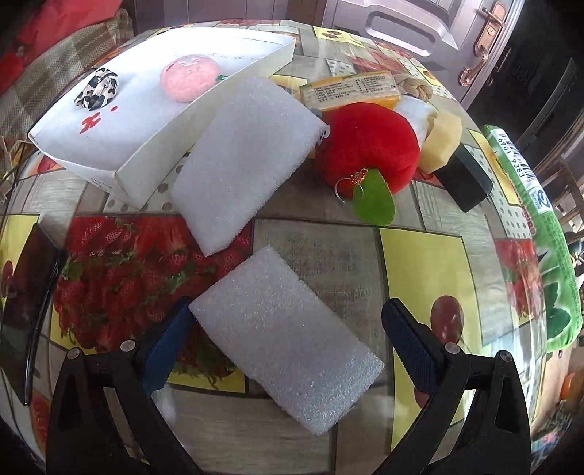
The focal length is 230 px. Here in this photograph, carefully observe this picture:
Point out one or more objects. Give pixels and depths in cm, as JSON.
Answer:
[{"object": "white box", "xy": [131, 175], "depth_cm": 10.9}, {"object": "foam block", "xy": [285, 325], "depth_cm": 9.5}]

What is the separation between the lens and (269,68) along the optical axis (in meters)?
0.210

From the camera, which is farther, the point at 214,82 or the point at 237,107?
the point at 214,82

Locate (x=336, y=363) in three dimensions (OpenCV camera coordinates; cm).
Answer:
(2.2, 5.7, 9.0)

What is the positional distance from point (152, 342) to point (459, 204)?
0.266 m

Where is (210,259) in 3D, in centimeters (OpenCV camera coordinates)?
(-4.6, 1.2, 12.7)

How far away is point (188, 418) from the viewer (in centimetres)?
8.5

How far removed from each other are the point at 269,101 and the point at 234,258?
8.7cm

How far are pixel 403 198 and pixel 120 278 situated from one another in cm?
21.8

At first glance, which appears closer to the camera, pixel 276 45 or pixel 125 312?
pixel 125 312

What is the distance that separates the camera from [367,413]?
0.098m

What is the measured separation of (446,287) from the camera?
13.9 centimetres

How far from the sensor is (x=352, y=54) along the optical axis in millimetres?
319

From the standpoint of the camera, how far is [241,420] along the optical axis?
90 millimetres

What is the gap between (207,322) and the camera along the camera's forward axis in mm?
91

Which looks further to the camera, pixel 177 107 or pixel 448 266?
pixel 177 107

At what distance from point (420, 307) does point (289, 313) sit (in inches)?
3.79

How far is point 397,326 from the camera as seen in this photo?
0.090 m
